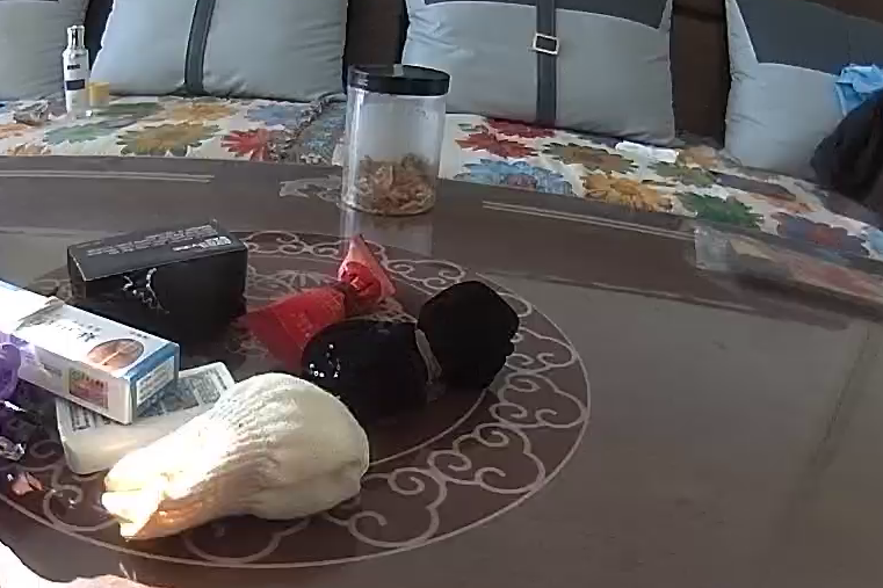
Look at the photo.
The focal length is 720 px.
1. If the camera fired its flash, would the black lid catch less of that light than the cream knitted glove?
yes
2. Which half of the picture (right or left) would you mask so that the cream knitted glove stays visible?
right
